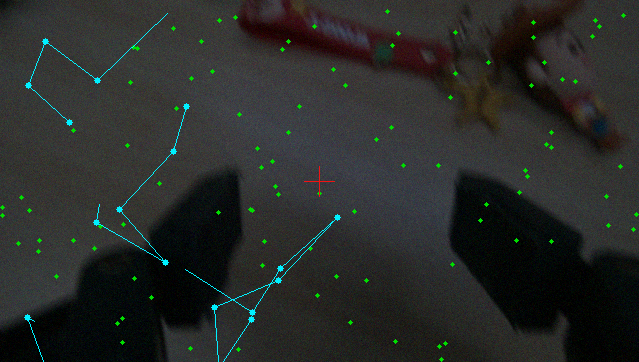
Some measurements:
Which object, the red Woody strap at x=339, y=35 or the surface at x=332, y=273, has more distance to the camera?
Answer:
The red Woody strap at x=339, y=35
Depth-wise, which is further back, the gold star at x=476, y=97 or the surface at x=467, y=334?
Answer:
The gold star at x=476, y=97
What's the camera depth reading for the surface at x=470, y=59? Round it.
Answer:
0.17 m
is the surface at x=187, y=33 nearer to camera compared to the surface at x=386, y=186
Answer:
Nope
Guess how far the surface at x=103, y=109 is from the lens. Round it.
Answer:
0.16 m
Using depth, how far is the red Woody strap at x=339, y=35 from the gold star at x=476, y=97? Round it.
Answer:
0.07 m
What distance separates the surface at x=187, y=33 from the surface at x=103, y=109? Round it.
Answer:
0.06 m
